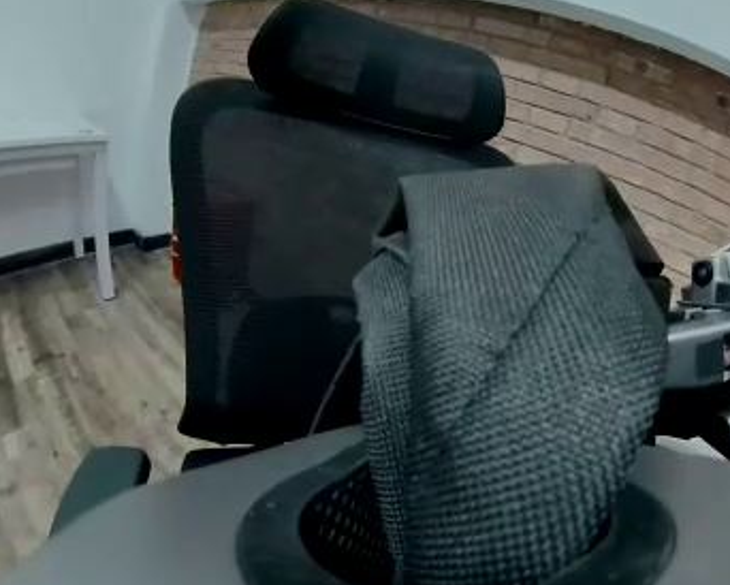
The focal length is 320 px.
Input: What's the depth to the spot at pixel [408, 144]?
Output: The depth is 17.1 inches.
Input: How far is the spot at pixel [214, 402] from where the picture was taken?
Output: Its depth is about 18.8 inches.
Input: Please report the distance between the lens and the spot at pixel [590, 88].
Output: The depth is 23.9 inches.
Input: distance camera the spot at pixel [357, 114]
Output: It's about 16.1 inches away.
